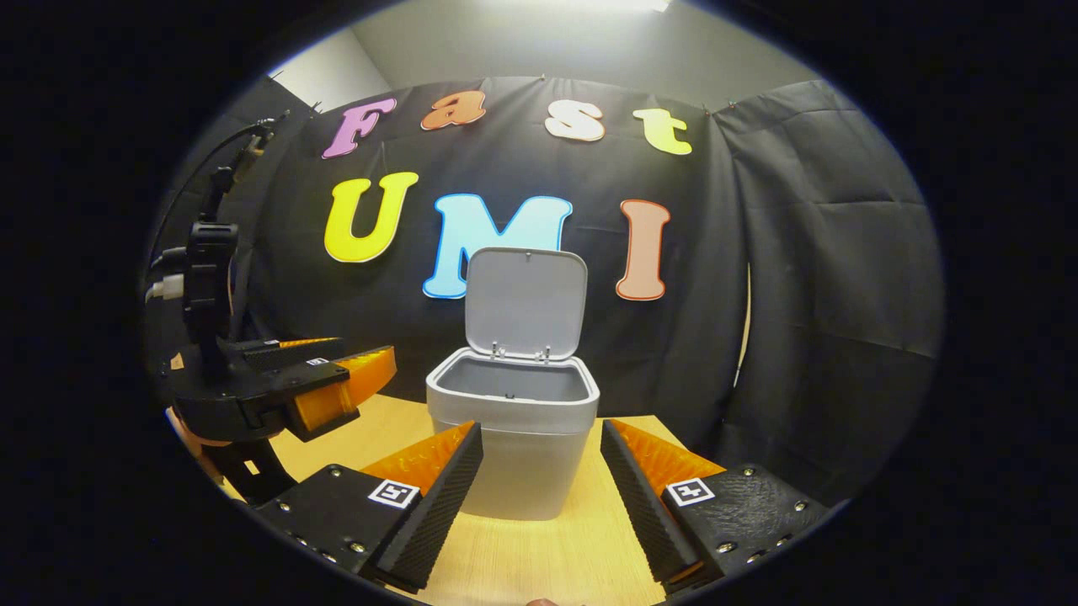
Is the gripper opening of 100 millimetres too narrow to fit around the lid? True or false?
True.

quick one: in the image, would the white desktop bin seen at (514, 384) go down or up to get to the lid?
up

